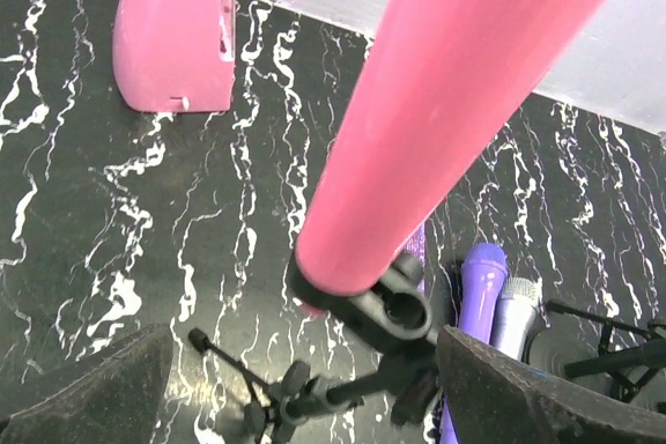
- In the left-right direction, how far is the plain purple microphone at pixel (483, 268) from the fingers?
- 19.0 centimeters right.
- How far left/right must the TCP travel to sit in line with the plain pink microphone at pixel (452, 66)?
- 3.0 centimeters right.
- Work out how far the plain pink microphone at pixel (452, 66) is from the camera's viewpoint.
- 8.7 centimeters.
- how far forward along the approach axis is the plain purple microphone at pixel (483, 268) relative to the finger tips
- 24.3 centimeters.
